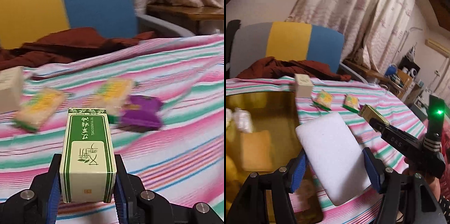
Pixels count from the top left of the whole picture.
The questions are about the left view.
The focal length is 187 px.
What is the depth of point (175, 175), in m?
0.17
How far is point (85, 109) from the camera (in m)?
0.15
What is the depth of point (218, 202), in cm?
12.5
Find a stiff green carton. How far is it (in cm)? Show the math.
Position in the image: (87, 156)
Endpoints: (61, 155), (114, 155)
Apparent size = 114 - 61 = 53 px
Physical size ≈ 3.0 cm
Distance from the camera = focal length * physical size / apparent size = 187 * 3.0 / 53 = 10.6 cm
